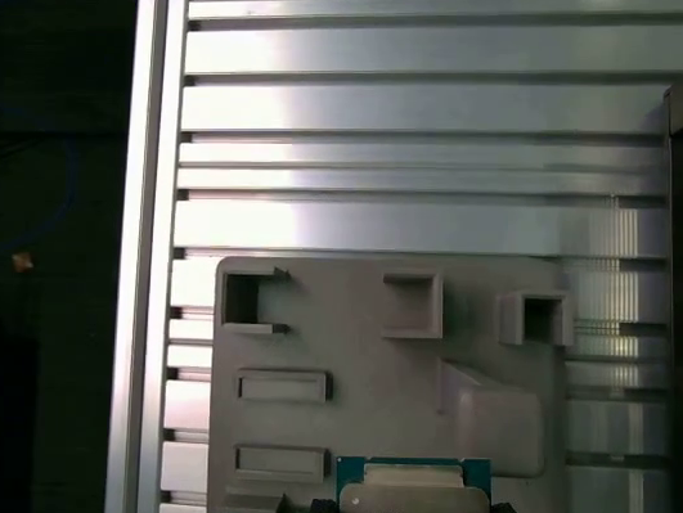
Taking depth into account, pixel (170, 16) and the grey fixture plate at (385, 376) are 28.4 cm apart.
The nearer to the camera, of pixel (88, 215) and the grey fixture plate at (385, 376), is the grey fixture plate at (385, 376).
The actual distance between pixel (232, 396) and pixel (569, 377) is close to 20.8 cm.
